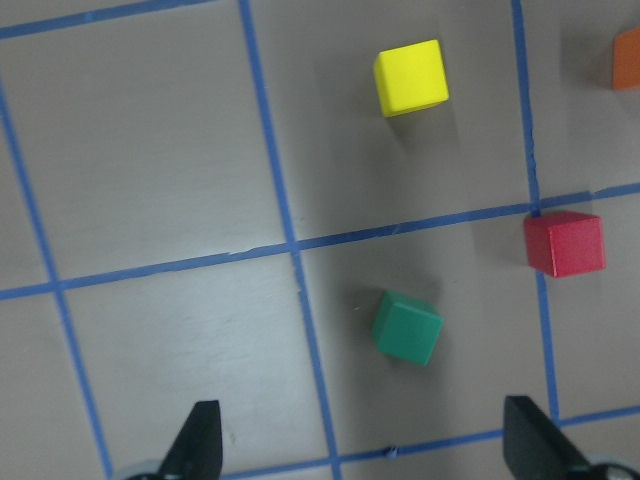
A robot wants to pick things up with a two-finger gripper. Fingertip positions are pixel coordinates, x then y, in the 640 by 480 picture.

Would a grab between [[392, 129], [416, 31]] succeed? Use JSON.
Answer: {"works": true}

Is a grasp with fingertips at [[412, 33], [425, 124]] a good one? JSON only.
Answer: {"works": true}

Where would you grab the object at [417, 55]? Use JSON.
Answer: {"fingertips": [[367, 92], [446, 72]]}

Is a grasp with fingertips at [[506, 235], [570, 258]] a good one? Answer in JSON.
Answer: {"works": false, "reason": "finger_hits_object"}

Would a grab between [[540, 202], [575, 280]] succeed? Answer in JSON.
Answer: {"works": true}

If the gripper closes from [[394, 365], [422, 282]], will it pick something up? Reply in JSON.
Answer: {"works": true}

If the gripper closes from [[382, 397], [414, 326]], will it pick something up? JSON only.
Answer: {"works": false, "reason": "finger_hits_object"}

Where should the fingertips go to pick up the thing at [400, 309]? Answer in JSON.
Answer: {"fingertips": [[394, 363], [412, 280]]}

